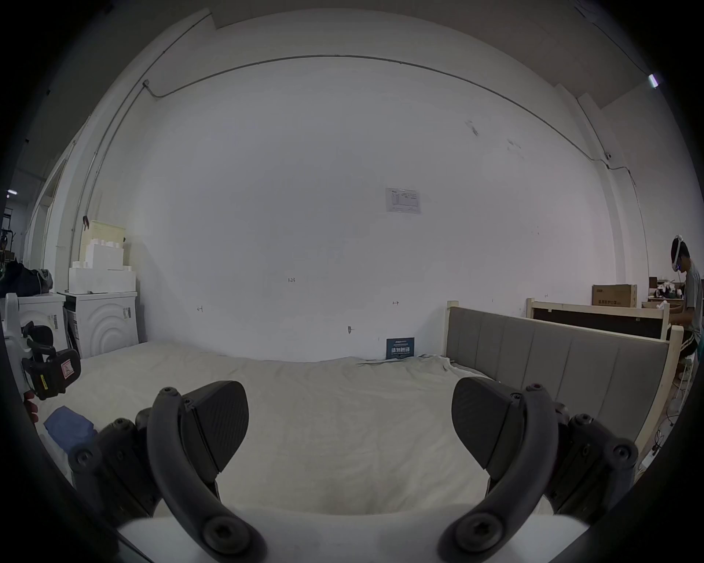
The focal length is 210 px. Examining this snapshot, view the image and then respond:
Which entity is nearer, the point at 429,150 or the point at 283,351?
the point at 283,351

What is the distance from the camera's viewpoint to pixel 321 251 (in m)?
1.201

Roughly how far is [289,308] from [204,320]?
0.610m

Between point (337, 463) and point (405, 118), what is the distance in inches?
77.19

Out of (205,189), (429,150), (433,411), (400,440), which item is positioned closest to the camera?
(400,440)

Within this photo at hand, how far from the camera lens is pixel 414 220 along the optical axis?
4.087 ft

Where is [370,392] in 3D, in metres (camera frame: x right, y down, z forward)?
(0.072, 0.436, 0.746)

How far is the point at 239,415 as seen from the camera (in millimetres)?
76

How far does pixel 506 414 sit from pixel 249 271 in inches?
51.61

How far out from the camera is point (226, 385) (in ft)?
0.244

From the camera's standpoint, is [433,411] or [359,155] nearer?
[433,411]

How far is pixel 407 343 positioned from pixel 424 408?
635mm

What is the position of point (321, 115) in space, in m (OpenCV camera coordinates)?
(-0.231, -1.236, 1.212)

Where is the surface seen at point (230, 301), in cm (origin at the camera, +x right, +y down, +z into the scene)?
(-75.8, 12.3, 115.1)

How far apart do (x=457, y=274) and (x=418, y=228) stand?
401 mm

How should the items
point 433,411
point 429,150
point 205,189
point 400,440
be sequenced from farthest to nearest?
point 429,150
point 205,189
point 433,411
point 400,440

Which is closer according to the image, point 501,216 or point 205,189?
point 205,189

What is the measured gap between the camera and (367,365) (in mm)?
1061

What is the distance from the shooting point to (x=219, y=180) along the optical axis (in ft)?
3.790

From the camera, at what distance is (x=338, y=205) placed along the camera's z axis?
121.2cm

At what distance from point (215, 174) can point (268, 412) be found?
150.7 centimetres

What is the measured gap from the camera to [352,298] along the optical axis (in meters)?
1.209

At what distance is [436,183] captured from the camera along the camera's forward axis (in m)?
1.262
